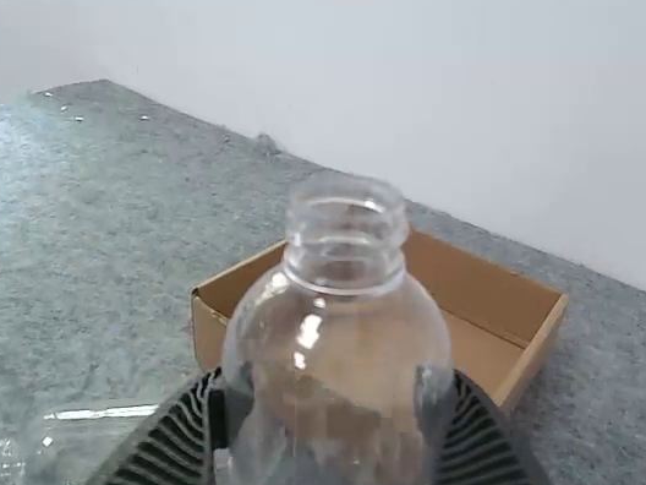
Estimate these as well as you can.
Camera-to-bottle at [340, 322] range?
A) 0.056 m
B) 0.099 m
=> B
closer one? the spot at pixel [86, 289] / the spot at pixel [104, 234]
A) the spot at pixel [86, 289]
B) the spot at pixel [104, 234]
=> A
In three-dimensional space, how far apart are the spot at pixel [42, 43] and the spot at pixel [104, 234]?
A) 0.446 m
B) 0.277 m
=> A
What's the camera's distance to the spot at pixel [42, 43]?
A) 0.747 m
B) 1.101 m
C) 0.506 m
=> A
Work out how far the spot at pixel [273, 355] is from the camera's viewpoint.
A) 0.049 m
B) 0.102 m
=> B
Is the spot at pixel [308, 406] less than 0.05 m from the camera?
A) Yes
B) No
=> B
